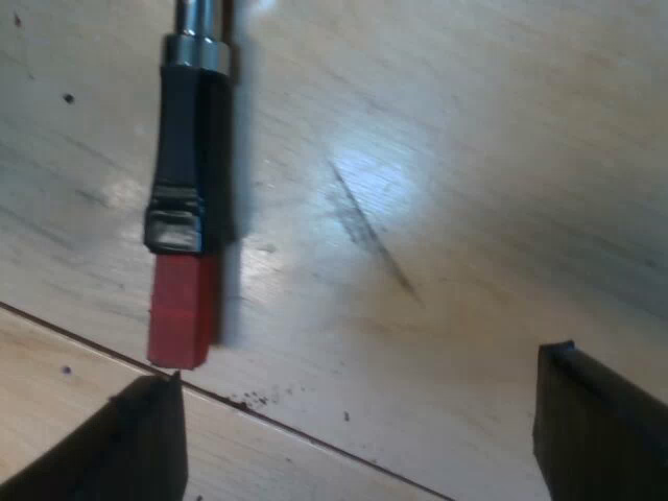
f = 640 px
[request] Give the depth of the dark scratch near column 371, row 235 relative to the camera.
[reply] About 264 mm from the camera.
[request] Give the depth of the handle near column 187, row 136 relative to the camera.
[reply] About 246 mm from the camera.
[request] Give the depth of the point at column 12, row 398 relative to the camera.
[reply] About 305 mm from the camera.
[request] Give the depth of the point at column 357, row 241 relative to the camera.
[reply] About 265 mm from the camera.
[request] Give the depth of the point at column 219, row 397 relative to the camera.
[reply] About 287 mm from the camera.
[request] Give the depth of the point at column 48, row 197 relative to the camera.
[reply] About 286 mm from the camera.
